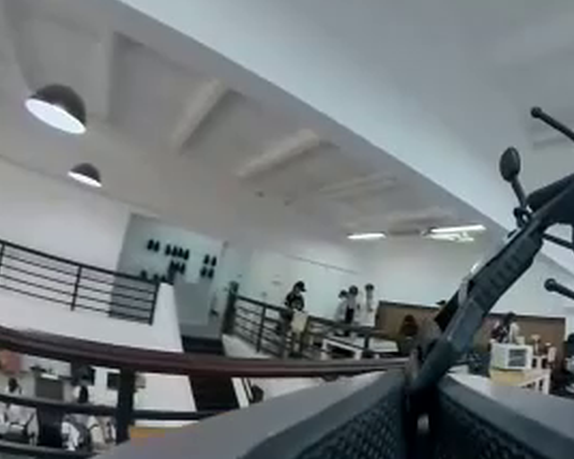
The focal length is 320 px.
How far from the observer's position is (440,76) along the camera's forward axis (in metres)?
2.08

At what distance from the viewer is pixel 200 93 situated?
4.48 m

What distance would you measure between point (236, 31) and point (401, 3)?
1.41 meters

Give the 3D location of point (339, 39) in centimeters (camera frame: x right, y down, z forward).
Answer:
(22.1, -102.2, 159.5)

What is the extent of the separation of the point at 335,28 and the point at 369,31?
0.946 feet

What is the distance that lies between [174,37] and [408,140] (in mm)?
1310

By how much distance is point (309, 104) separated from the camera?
4.758 feet

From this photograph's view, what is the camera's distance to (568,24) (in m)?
1.55

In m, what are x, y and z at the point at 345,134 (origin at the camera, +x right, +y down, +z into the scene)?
(0.281, -0.488, 1.607)

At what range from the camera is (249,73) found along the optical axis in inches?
52.59

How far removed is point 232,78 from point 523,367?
3621mm

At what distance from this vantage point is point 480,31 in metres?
2.04

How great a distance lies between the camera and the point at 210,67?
1.35 m

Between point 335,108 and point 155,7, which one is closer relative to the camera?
point 155,7

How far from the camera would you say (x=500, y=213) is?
230.4 cm

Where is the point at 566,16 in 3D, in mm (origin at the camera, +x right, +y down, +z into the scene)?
(1950, -1684, 1512)

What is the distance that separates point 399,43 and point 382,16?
21.8 centimetres

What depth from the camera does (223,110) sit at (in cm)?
473.6

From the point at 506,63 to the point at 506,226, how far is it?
1521mm
